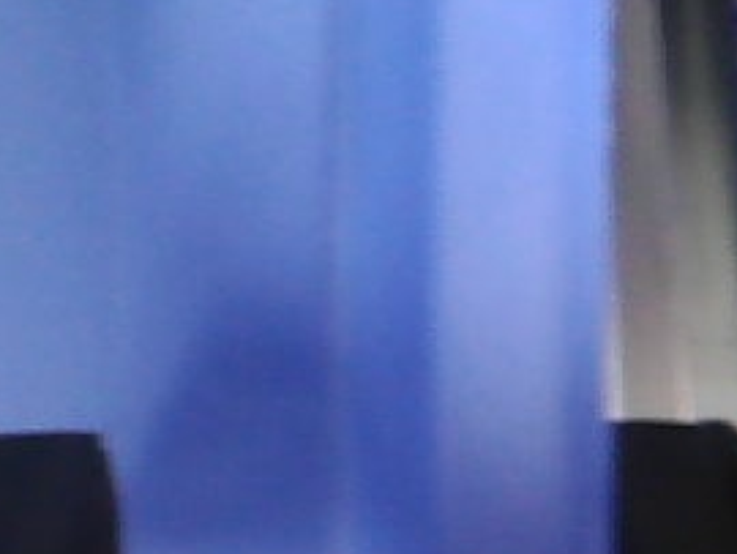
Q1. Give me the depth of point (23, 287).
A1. about 19.0 cm

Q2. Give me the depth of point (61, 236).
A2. about 19.4 cm

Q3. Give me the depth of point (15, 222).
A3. about 19.3 cm

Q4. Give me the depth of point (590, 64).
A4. about 12.3 cm

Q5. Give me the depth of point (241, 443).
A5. about 21.0 cm

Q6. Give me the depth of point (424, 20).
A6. about 12.3 cm

